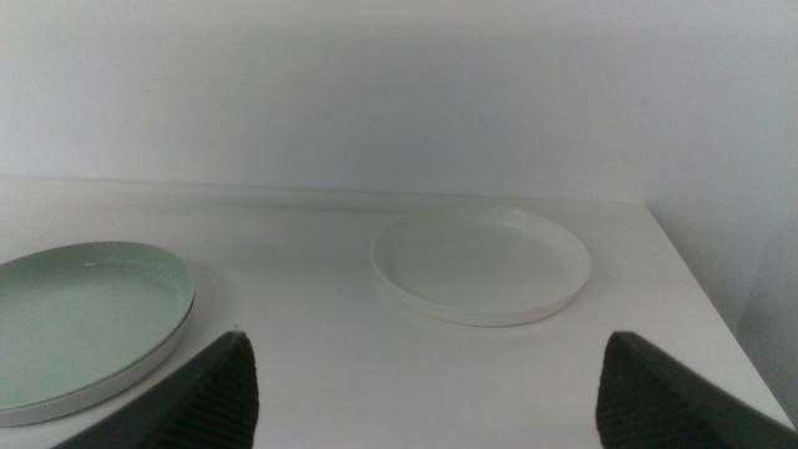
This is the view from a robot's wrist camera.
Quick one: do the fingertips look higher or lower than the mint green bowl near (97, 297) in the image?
Lower
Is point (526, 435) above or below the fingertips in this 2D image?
Below
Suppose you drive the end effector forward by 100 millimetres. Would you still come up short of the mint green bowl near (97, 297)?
Yes
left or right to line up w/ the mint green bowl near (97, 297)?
left
